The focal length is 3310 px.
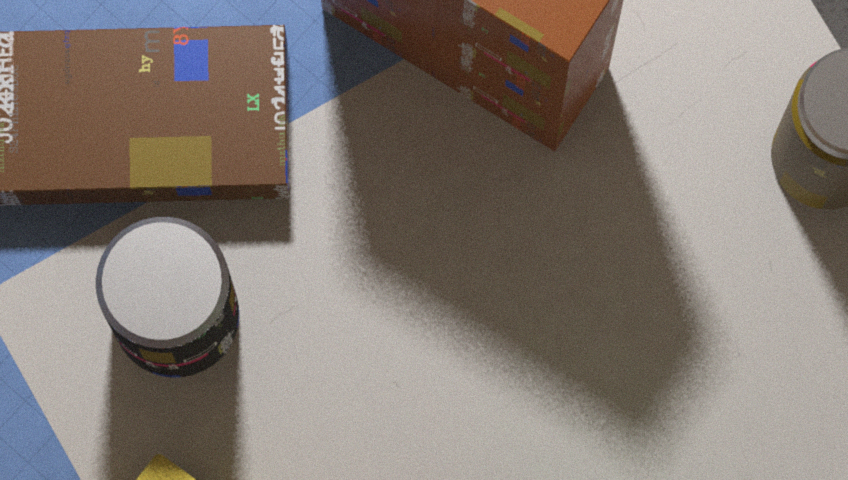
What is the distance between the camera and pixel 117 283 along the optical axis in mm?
1824

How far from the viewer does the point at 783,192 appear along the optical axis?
194.7cm

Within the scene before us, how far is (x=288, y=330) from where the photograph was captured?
1.930 meters

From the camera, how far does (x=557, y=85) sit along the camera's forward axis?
1805 millimetres

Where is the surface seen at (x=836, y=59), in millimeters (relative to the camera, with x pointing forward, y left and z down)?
(1820, -227, -99)

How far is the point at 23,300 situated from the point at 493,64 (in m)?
0.316

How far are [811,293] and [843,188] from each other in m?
0.081

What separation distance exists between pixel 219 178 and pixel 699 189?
28.3 centimetres

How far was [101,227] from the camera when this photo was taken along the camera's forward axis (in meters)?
1.943

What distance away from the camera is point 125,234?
1.830 m

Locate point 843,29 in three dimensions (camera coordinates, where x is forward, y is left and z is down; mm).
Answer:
(2935, -372, -187)

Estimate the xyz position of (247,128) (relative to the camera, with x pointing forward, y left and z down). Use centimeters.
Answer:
(191.6, 10.2, -6.5)

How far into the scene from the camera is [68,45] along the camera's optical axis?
1.926m

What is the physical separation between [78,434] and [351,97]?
10.06 inches

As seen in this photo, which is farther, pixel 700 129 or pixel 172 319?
pixel 700 129

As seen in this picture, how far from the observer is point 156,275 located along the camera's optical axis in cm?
182.5

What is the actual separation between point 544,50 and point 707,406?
0.277m

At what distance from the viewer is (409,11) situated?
1.850 metres

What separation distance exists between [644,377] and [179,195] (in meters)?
0.291

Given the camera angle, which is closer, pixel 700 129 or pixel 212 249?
pixel 212 249
